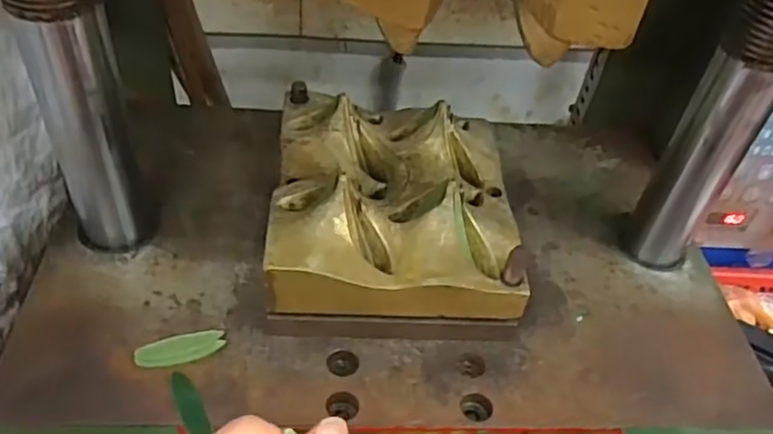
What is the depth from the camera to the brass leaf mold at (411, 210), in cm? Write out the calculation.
Edges: (263, 251), (526, 251)
Physical size across the line of sight ≈ 19.0 cm
Size in pixels = 526 - 263 = 263 px
Focal length ≈ 640 px
Distance = focal length × physical size / size in pixels = 640 × 19.0 / 263 = 46.2 cm
